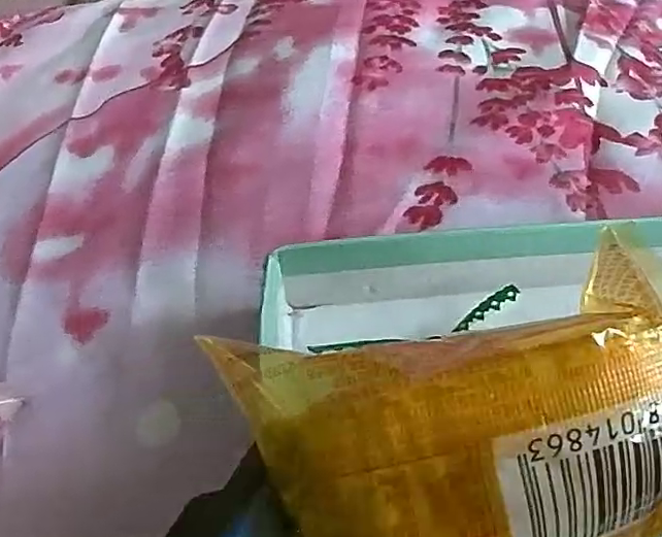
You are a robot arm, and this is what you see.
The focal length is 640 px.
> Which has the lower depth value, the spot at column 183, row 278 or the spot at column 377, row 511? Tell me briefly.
The spot at column 377, row 511 is the nearer one.
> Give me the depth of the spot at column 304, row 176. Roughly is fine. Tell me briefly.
It's roughly 218 mm from the lens.
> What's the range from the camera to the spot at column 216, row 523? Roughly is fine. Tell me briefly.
It's 85 mm away.
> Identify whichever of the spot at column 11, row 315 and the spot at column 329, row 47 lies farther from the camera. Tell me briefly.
I think the spot at column 329, row 47.
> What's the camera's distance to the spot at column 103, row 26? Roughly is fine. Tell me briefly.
Its depth is about 279 mm.
